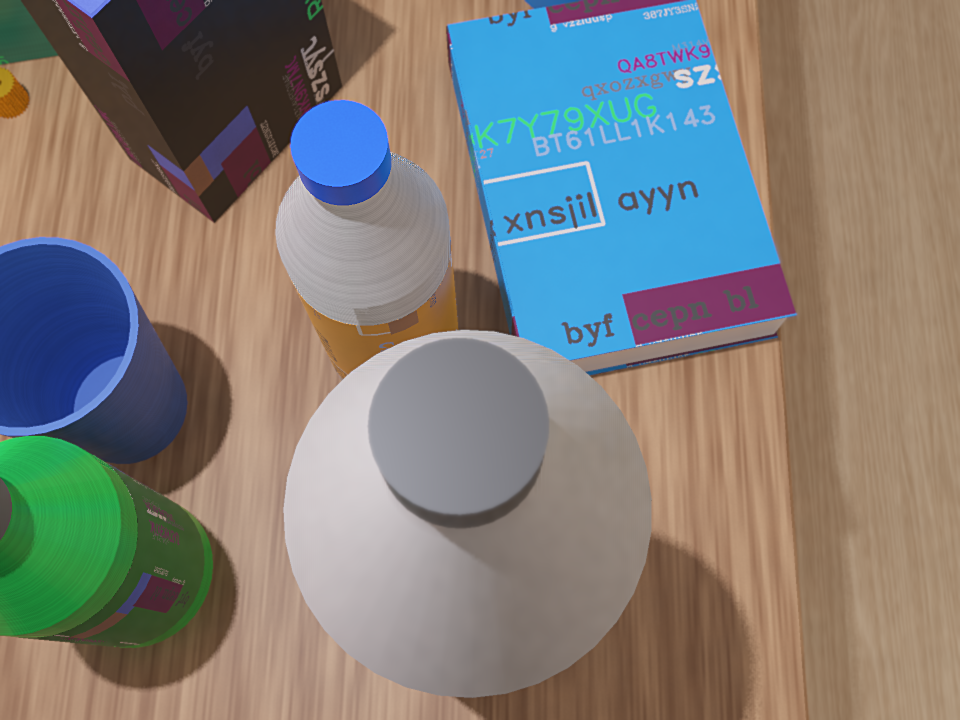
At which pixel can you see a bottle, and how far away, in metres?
[467, 513], 0.163 metres

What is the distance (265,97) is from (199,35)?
0.237 feet

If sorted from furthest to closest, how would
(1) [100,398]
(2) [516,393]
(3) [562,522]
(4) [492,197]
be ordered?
(4) [492,197] → (1) [100,398] → (3) [562,522] → (2) [516,393]

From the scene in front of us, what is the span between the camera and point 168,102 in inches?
16.77

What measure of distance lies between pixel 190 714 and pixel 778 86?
1.34 metres

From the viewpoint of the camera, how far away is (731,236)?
1.576 feet

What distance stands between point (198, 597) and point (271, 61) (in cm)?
24.7

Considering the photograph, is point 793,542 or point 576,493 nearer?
point 576,493

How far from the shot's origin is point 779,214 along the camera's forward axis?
145.5cm

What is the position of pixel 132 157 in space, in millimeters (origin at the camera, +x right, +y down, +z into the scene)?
(-179, -104, 522)

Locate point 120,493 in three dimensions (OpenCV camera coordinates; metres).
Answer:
(-0.127, 0.047, 0.359)

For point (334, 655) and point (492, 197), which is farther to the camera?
point (492, 197)

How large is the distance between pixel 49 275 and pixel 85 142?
0.14 meters

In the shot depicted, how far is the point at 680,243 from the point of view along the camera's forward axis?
0.48 meters

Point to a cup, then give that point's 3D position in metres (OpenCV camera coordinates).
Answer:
(81, 353), at (-0.188, -0.003, 0.477)

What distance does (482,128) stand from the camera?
1.637ft

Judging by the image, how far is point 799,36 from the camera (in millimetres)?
1545

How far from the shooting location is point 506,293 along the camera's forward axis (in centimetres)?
47.7

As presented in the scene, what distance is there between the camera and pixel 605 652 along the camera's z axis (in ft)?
1.49
